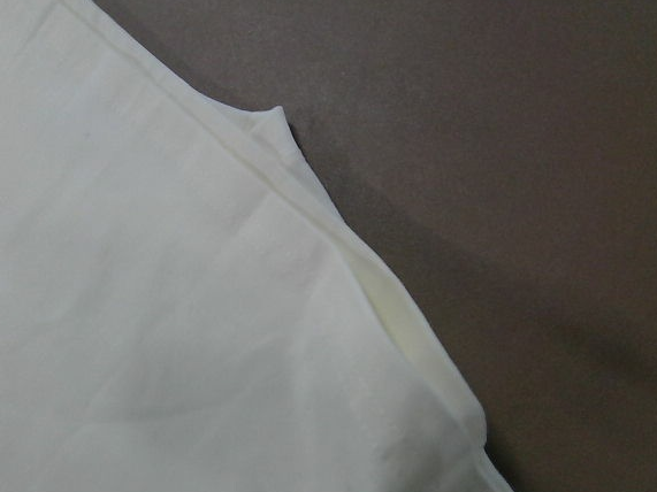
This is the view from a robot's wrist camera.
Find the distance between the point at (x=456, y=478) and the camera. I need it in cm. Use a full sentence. The depth of the point at (x=456, y=478) is 15.6 centimeters.
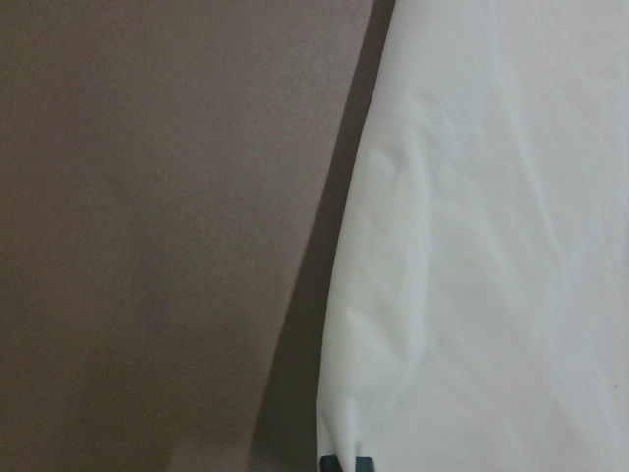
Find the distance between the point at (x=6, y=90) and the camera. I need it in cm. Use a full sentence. The depth of the point at (x=6, y=90) is 12.9 centimeters.
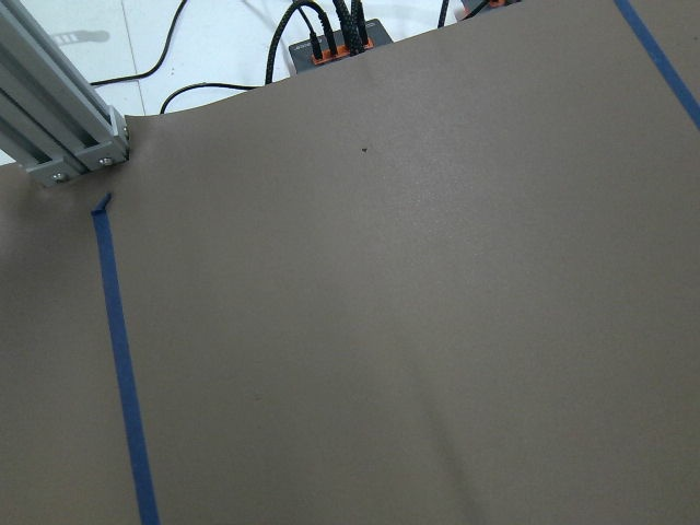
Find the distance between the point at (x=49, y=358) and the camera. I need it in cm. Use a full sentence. The depth of the point at (x=49, y=358) is 31.5 centimeters.
